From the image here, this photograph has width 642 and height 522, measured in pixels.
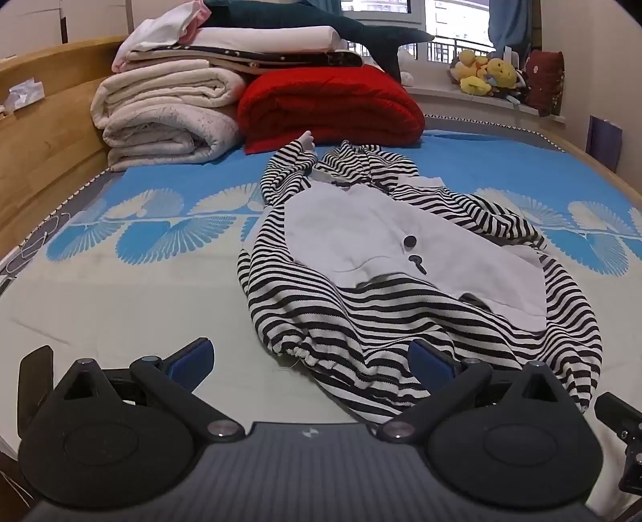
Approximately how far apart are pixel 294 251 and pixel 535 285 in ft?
1.195

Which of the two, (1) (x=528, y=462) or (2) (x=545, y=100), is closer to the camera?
(1) (x=528, y=462)

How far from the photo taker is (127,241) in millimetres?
595

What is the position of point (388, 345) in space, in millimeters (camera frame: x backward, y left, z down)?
(-299, -77, 80)

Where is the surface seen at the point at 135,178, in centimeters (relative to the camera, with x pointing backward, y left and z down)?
(-90.9, 64.0, -32.1)

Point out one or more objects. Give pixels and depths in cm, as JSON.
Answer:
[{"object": "red quilt", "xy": [329, 109], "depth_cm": 83.3}, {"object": "small black-and-white striped garment", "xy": [401, 281], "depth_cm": 33.9}, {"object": "bed", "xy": [120, 289], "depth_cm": 46.6}]

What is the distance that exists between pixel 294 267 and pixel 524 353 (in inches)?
12.00

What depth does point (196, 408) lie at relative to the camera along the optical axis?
6.6cm

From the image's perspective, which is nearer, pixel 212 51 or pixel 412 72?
pixel 212 51

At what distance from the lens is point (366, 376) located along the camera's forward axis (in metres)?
0.278

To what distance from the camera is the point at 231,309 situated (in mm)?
412

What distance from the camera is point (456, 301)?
0.295 metres

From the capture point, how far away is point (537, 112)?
106.5 centimetres

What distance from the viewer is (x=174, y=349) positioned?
0.360 metres

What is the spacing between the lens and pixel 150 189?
825mm

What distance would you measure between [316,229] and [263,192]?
24.2 centimetres

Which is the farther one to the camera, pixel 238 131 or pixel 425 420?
pixel 238 131

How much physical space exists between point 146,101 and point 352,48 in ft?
2.590
